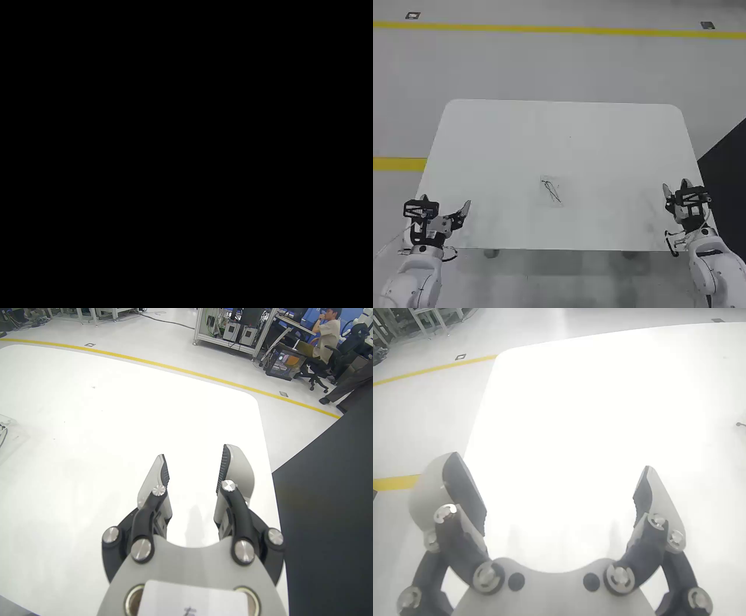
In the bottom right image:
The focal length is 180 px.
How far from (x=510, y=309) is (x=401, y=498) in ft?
10.50

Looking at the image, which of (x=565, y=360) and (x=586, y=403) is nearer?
(x=586, y=403)

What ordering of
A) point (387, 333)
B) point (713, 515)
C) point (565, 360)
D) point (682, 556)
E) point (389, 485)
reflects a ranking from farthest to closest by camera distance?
point (387, 333) → point (389, 485) → point (565, 360) → point (713, 515) → point (682, 556)

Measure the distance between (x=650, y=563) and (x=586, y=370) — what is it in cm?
38.4

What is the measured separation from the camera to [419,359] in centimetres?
222.7

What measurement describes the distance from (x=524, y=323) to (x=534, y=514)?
9.561ft

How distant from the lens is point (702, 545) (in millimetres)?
178

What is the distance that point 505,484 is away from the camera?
245 millimetres

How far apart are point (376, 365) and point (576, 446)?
3.90 meters

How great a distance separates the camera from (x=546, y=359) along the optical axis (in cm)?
41.5

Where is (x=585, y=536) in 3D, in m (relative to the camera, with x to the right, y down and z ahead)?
(0.029, 0.083, 0.197)

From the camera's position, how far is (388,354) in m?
2.59

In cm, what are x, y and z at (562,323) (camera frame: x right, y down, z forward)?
(3.8, -175.4, 216.0)

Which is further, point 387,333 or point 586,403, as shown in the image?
point 387,333

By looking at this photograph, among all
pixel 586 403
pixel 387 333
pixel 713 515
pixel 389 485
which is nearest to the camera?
pixel 713 515

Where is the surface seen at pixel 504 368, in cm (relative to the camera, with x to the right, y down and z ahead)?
(-13.2, -22.6, 41.5)

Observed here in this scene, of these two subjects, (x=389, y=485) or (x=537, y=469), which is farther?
(x=389, y=485)

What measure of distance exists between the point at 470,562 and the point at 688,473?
0.25m

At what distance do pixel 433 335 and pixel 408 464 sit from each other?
265.9cm

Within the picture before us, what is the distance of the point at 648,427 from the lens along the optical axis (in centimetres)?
27.2

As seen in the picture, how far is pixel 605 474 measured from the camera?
23.6 centimetres

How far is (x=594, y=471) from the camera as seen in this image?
241 millimetres

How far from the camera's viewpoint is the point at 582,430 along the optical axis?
283 mm
